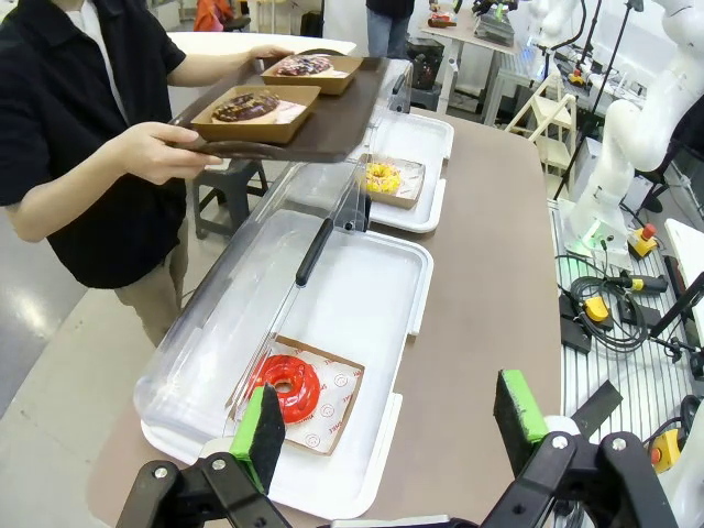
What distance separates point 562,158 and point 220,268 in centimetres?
198.3

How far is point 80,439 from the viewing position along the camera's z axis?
1.170 metres

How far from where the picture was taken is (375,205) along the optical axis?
29.66 inches

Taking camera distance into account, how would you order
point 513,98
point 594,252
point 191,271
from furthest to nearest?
point 513,98
point 191,271
point 594,252

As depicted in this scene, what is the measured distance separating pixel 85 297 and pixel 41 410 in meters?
0.595

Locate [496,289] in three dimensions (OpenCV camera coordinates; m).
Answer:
(0.254, 0.037, 0.661)

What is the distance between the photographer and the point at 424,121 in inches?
39.18

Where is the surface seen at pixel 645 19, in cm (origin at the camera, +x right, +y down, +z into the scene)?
(188.2, -159.3, 165.0)

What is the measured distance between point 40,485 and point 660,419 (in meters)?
1.959

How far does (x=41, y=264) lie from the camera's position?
1.705 metres

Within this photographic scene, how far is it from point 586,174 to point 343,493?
2.065m

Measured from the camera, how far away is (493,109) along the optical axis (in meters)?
2.187

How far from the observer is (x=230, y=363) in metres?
0.522

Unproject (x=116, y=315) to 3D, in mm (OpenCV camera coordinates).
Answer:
(-1048, 207, 1560)

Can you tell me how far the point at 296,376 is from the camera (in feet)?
1.601

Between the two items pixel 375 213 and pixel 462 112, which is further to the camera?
pixel 462 112

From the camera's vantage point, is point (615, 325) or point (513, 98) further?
point (513, 98)

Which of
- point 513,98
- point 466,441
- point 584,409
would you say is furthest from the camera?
point 513,98

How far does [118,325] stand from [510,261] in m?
1.578

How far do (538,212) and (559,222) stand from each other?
0.276 m

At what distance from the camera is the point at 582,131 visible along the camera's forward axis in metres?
1.969

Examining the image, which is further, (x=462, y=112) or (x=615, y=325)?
(x=462, y=112)

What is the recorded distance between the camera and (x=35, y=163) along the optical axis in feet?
1.350
